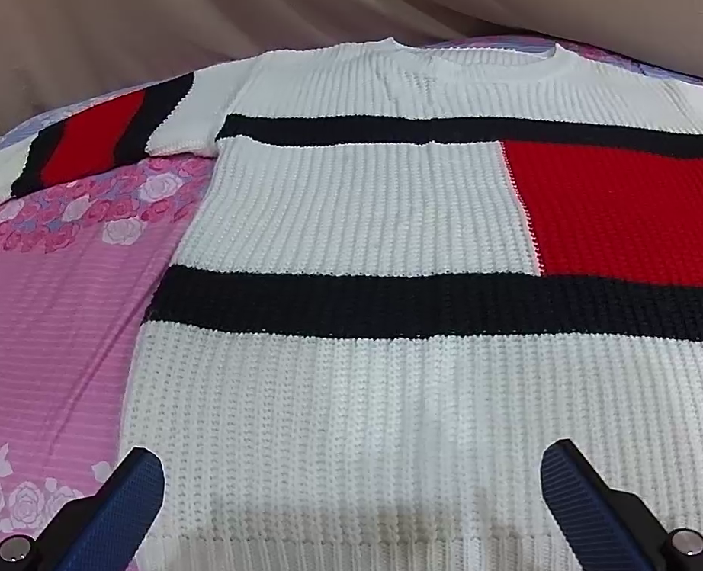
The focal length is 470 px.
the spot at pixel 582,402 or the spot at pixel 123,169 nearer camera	the spot at pixel 582,402
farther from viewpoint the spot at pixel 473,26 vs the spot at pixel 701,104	the spot at pixel 473,26
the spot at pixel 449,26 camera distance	523 mm
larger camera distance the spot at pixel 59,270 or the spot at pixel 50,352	the spot at pixel 59,270
